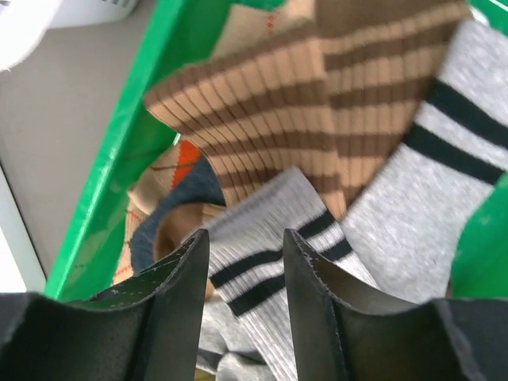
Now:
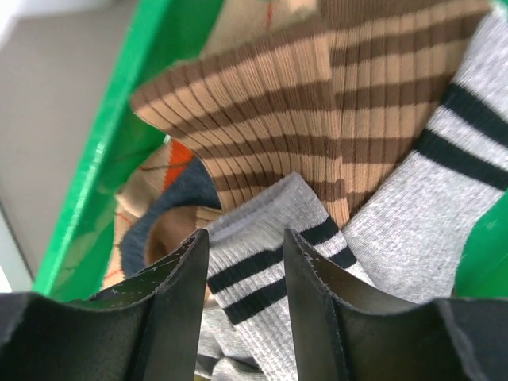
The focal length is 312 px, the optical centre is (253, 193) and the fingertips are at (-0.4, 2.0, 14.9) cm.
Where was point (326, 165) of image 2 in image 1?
[323, 160]
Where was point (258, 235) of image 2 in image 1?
[261, 228]
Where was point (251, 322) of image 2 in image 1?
[254, 314]
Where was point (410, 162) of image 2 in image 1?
[401, 155]
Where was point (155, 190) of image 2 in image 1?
[164, 189]
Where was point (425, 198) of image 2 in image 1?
[417, 191]
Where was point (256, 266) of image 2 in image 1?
[258, 260]
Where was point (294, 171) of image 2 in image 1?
[294, 165]
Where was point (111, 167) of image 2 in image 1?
[124, 164]
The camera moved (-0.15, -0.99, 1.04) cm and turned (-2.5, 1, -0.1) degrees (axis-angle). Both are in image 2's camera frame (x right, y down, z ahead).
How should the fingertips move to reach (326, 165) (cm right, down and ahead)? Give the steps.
In image 1: (323, 160)
Lens distortion: small
Without the rotation = (323, 160) rotated by (2.5, -1, 0.1) degrees = (318, 146)
Parallax in y = 146 - 165 = -19 px
Pixels from centre = 146 - 193 = -47 px
Depth = (focal length · move down - pixels from centre · move ahead) / parallax = (312 · (-0.99) - (-47) · 1.04) / (-19) = (-308.88 - (-48.88)) / (-19) = -260 / (-19) = 13.7 cm
Right of the camera = (x - centre x) · depth / focal length = (326 - 253) · 13.7 / 312 = 3.2 cm
Down from the camera = (y - centre y) · depth / focal length = (165 - 193) · 13.7 / 312 = -1.2 cm
Offset = (right, down, depth) - fingertips = (3.2, -1.2, 13.7) - (-0.4, 2.0, 14.9) = (3.6, -3.2, -1.2) cm
If I closed now, would that point be between the fingertips? no
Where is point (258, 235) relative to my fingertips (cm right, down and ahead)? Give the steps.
In image 1: (261, 228)
Lens distortion: small
Without the rotation = (261, 228) rotated by (2.5, -1, 0.1) degrees = (255, 214)
Parallax in y = 214 - 235 = -21 px
Pixels from centre = 214 - 193 = 21 px
Depth = (focal length · move down - pixels from centre · move ahead) / parallax = (312 · (-0.99) - 21 · 1.04) / (-21) = (-308.88 - 21.84) / (-21) = -330.72 / (-21) = 15.7 cm
Right of the camera = (x - centre x) · depth / focal length = (258 - 253) · 15.7 / 312 = 0.3 cm
Down from the camera = (y - centre y) · depth / focal length = (235 - 193) · 15.7 / 312 = 2.1 cm
Offset = (right, down, depth) - fingertips = (0.3, 2.1, 15.7) - (-0.4, 2.0, 14.9) = (0.7, 0.1, 0.8) cm
If I closed now, would that point be between the fingertips? yes
